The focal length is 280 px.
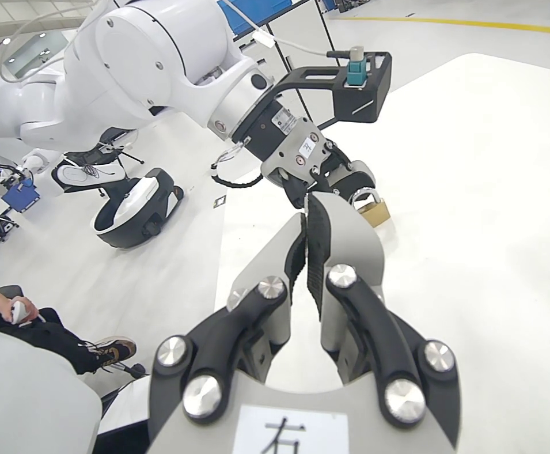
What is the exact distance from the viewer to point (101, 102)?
0.281 m

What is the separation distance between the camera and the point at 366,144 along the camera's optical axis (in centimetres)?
46.4

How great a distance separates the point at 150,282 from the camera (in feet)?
6.280

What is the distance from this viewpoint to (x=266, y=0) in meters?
1.842

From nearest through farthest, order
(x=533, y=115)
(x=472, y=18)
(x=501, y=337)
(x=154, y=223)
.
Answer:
(x=501, y=337)
(x=533, y=115)
(x=154, y=223)
(x=472, y=18)

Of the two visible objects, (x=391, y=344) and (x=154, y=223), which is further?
(x=154, y=223)

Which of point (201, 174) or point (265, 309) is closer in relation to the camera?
point (265, 309)

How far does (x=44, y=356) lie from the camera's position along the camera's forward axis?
0.395 m

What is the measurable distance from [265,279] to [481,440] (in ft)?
0.640

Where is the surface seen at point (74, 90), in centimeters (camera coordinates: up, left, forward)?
(14.0, 20.7, 28.1)

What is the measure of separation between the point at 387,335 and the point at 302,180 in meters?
0.218

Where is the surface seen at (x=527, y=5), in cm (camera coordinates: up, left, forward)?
(210.4, -239.8, 215.6)

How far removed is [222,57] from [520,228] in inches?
12.62

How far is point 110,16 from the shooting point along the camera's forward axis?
0.661 ft

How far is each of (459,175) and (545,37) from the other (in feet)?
8.578

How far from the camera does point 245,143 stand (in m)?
0.267

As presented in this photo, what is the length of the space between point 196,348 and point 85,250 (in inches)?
131.21

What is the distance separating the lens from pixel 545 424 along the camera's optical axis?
15.0 centimetres

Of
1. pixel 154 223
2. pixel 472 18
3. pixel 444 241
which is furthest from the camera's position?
pixel 472 18

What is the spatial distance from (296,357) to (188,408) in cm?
24.2

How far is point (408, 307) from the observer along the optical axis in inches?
9.71

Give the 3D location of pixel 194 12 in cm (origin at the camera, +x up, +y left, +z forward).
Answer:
(18.0, 6.7, 22.1)

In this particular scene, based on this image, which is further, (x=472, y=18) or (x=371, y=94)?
(x=472, y=18)
